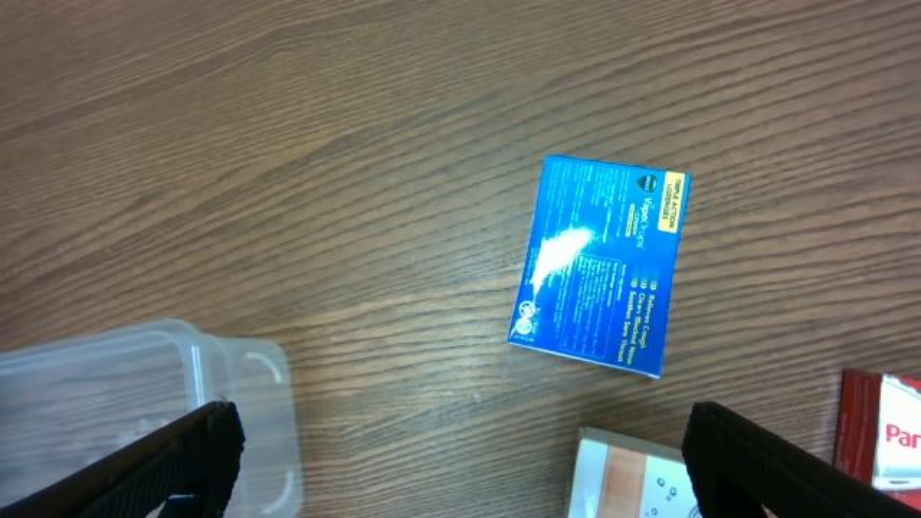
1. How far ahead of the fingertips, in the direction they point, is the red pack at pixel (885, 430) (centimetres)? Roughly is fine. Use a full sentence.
The gripper's remaining advance to be level with the red pack at pixel (885, 430) is 10 centimetres.
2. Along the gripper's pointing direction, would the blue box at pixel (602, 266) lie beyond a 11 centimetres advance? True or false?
true
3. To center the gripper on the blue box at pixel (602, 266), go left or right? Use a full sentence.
With the gripper as reference, the blue box at pixel (602, 266) sits to the right.
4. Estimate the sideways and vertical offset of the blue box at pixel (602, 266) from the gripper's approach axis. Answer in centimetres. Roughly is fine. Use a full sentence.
The sideways and vertical offset from the gripper's axis to the blue box at pixel (602, 266) is 8 centimetres right and 4 centimetres down.
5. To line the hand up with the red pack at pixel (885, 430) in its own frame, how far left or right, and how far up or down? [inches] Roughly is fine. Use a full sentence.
The sideways and vertical offset from the gripper's axis to the red pack at pixel (885, 430) is 8 inches right and 4 inches down.
